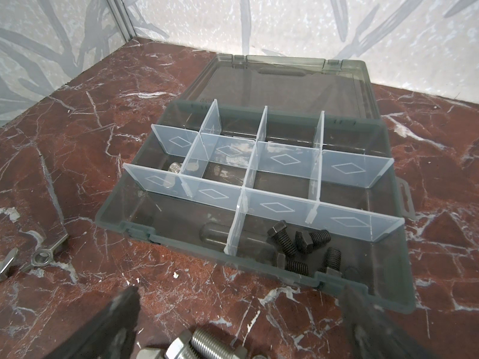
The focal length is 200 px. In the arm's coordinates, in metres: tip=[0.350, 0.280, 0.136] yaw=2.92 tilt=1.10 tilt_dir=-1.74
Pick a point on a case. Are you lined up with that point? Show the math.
Case: pixel (119, 214)
Where the gripper would land if lowered vertically: (249, 318)
Offset right in the image ~ -0.148 m
Offset up in the image ~ 0.098 m
Image right, in the arm's axes = (cos(yaw), sin(yaw)) = (cos(2.92), sin(2.92)) = (-0.976, 0.220)
Image up, in the arm's axes = (-sin(yaw), cos(yaw)) = (-0.220, -0.976)
Move = offset right * image right + offset up * image up = -0.148 * (-0.976, 0.220) + 0.098 * (-0.220, -0.976) = (0.123, -0.128) m
New position = tip + move = (0.350, 0.280) + (0.123, -0.128) = (0.473, 0.152) m
Distance to move = sqrt(0.123**2 + (-0.128)**2) = 0.178 m
Lined up (within 0.02 m)? 0.178 >= 0.02, so no
